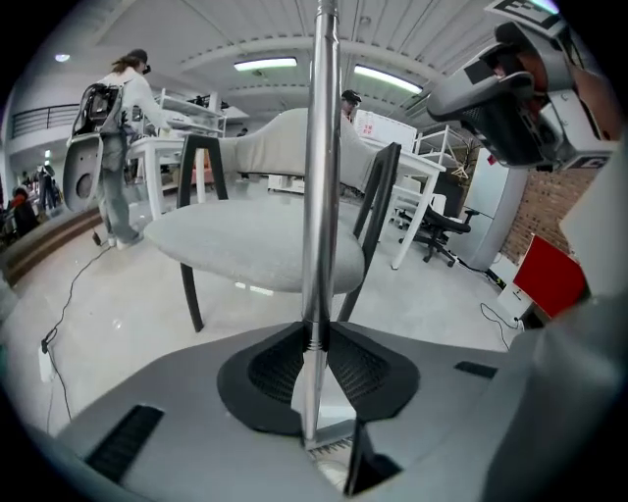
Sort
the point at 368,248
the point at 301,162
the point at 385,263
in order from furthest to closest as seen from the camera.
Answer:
the point at 385,263 > the point at 301,162 > the point at 368,248

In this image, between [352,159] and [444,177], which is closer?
[352,159]

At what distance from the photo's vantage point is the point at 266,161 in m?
0.479

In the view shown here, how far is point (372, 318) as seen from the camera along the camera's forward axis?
66.0cm

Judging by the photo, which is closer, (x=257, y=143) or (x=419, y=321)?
(x=257, y=143)

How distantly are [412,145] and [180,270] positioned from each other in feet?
5.738

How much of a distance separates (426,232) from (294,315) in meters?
2.900

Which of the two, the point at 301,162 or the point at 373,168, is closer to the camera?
the point at 373,168

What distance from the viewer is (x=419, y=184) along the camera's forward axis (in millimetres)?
2248

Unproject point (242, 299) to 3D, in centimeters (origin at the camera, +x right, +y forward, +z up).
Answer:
(-33.5, 62.9, -22.8)

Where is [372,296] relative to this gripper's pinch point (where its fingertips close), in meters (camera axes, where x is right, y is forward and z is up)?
(0.320, 0.682, -0.209)

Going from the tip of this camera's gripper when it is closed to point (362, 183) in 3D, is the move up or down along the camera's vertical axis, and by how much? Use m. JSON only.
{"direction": "up", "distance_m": 0.250}

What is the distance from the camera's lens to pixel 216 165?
377 mm

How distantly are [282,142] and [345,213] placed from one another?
206.0 centimetres

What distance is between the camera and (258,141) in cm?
44.0

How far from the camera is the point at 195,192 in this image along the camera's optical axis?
235.6cm

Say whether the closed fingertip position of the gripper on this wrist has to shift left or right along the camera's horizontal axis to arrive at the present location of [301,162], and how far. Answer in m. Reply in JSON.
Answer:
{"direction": "left", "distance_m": 0.056}

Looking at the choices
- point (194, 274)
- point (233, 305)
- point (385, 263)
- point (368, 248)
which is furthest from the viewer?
point (385, 263)

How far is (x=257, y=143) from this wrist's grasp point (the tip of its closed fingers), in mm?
588

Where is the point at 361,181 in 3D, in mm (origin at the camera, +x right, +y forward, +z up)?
(137, 401, 203)

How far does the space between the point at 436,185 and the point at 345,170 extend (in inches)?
77.58

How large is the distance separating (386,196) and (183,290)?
2.941ft

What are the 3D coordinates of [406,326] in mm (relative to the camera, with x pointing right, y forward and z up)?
(461, 625, -385)

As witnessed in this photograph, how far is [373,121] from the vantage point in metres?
0.790

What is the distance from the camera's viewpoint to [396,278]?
98.2 centimetres

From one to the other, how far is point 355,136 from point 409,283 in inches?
39.26

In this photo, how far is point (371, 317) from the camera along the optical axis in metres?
0.665
